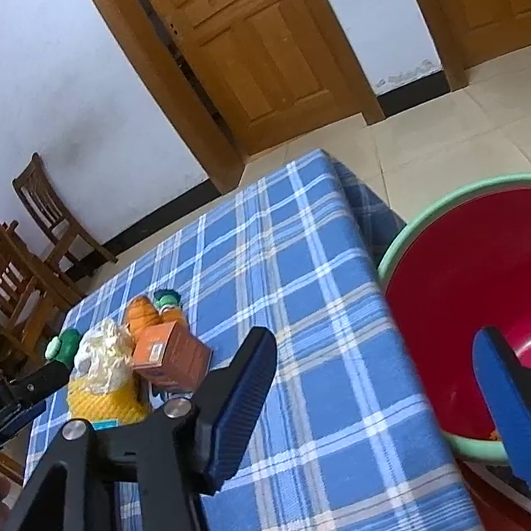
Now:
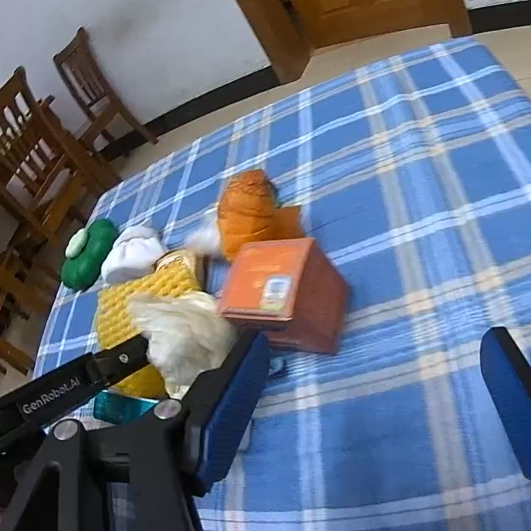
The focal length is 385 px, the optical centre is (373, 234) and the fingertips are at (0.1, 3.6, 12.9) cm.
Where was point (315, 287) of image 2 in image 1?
[180, 347]
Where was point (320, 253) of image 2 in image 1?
[184, 329]
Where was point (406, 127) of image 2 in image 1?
[256, 238]
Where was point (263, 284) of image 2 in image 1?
[151, 348]
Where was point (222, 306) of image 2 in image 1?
[131, 363]
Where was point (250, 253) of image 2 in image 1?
[147, 333]
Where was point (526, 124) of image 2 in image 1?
[330, 220]
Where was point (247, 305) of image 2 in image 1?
[142, 360]
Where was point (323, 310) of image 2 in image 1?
[187, 361]
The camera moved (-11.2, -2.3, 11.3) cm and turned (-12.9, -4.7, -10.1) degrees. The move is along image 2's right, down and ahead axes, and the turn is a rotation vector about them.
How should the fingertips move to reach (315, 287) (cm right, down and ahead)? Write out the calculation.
Match in image 1: (180, 347)
Lens distortion: too large to triangulate
Estimated depth ≈ 18.4 cm
Right of the camera = (x - centre x) · depth / focal length = (315 - 373) · 18.4 / 385 = -2.8 cm
Down from the camera = (y - centre y) · depth / focal length = (287 - 234) · 18.4 / 385 = 2.5 cm
From the fingertips = (right, down, depth) - fingertips = (-2.8, 2.5, 18.4) - (0.1, 3.6, 12.9) = (-2.9, -1.1, 5.5) cm
Between the fingers? no
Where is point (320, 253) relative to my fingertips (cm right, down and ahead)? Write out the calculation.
Match in image 1: (184, 329)
Lens distortion: too large to triangulate
Estimated depth ≈ 19.1 cm
Right of the camera = (x - centre x) · depth / focal length = (320 - 373) · 19.1 / 385 = -2.6 cm
Down from the camera = (y - centre y) · depth / focal length = (253 - 234) · 19.1 / 385 = 0.9 cm
From the fingertips = (right, down, depth) - fingertips = (-2.6, 0.9, 19.1) - (0.1, 3.6, 12.9) = (-2.7, -2.7, 6.2) cm
Between the fingers? no
